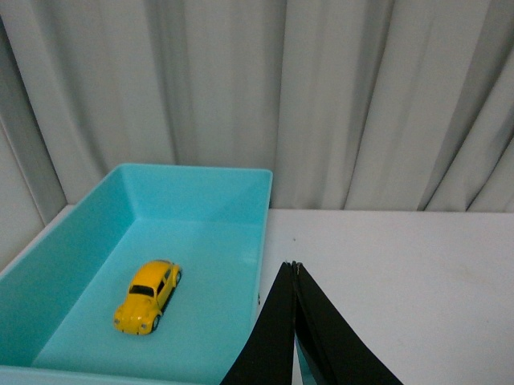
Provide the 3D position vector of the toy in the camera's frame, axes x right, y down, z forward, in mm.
[-117, 98, 367]
